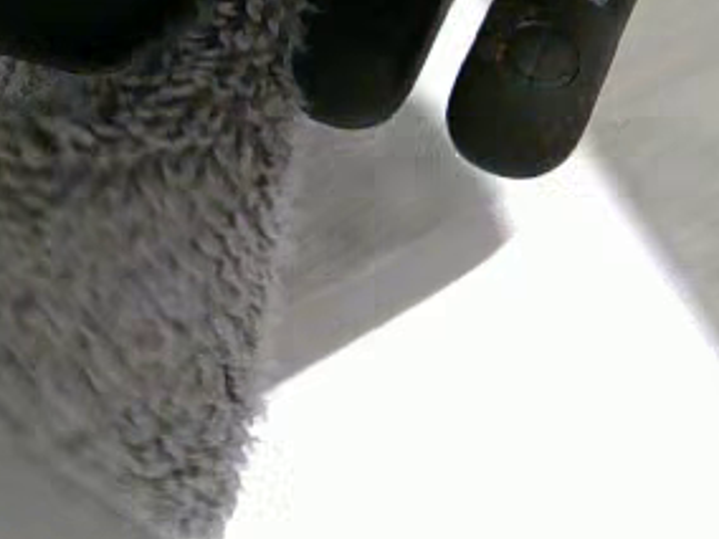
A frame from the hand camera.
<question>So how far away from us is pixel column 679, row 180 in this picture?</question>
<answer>56.2 centimetres</answer>
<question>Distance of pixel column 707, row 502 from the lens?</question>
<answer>48.3 centimetres</answer>
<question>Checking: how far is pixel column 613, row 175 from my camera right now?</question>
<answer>57.2 centimetres</answer>
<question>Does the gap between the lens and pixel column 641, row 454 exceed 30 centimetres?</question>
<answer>yes</answer>
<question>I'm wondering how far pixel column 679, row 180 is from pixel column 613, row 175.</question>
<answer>3.3 centimetres</answer>
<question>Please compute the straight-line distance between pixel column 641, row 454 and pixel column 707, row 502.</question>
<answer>5.2 centimetres</answer>
